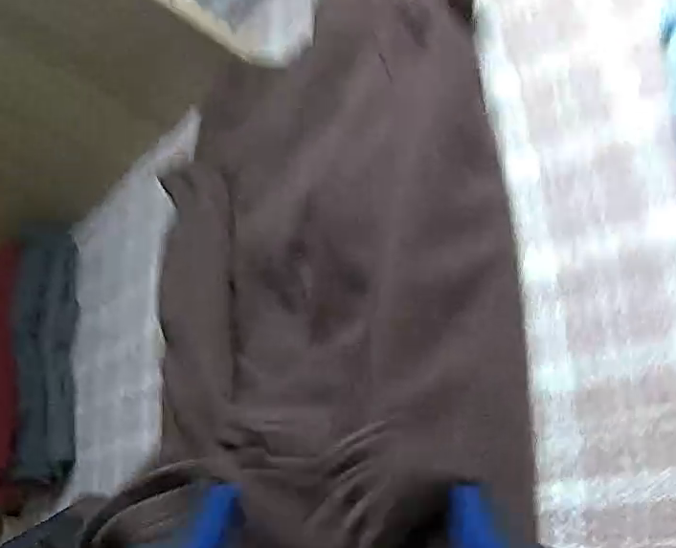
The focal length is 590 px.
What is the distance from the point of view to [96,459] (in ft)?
1.48

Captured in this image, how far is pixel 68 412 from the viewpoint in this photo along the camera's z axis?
50.0cm

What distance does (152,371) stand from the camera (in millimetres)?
406

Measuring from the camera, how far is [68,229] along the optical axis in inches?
23.05

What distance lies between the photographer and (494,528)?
0.307 feet

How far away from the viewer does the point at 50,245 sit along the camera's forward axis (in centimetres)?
56.4

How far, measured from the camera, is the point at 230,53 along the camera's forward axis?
16.03 inches
